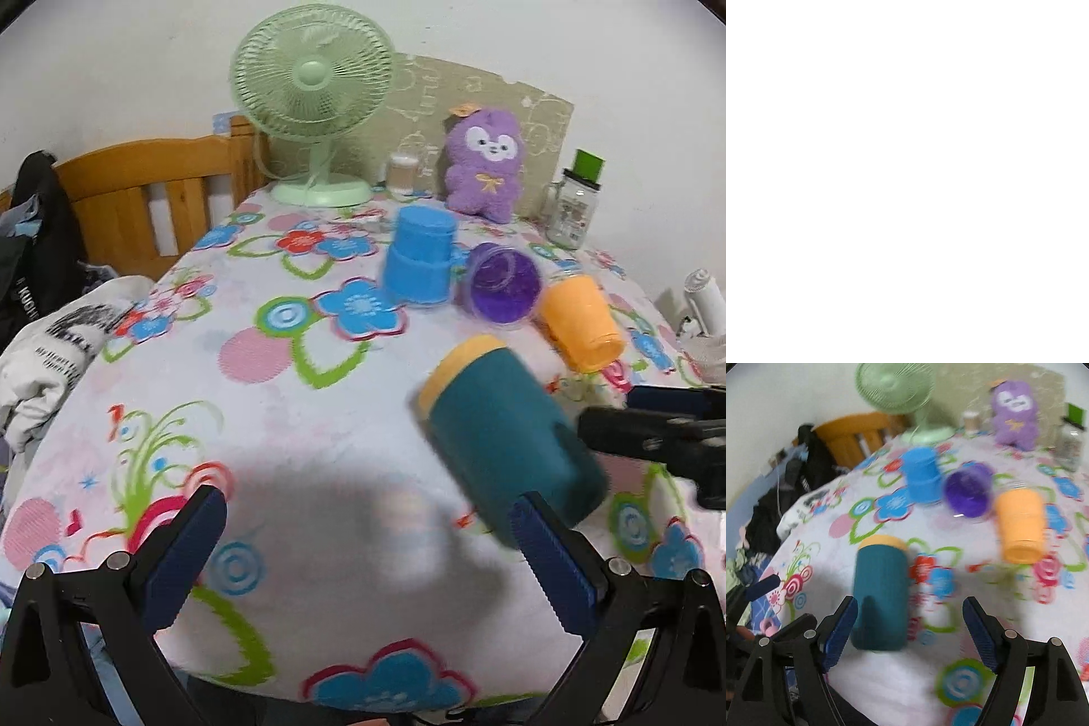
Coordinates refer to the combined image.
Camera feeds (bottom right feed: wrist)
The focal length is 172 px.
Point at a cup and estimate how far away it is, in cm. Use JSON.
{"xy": [880, 594], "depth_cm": 14.2}
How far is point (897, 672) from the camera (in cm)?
15.0
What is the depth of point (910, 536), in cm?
24.4
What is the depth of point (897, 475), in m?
0.348
